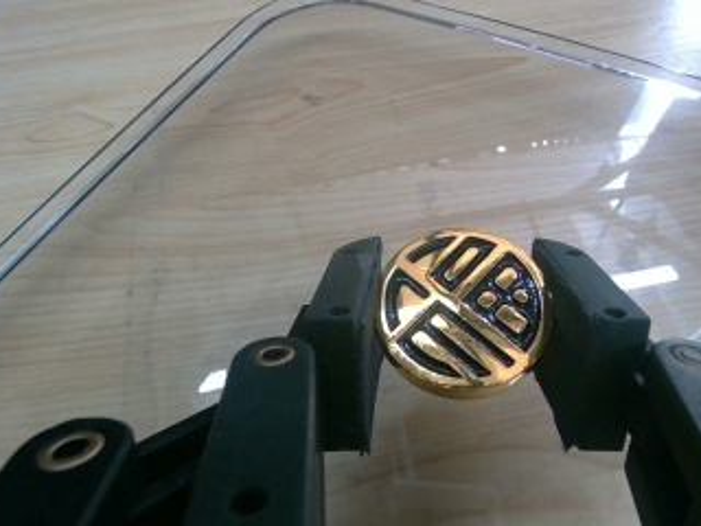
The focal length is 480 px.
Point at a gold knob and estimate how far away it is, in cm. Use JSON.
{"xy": [461, 312], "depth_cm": 9.0}
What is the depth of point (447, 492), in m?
0.117
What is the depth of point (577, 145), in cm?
18.0
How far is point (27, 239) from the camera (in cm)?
15.9
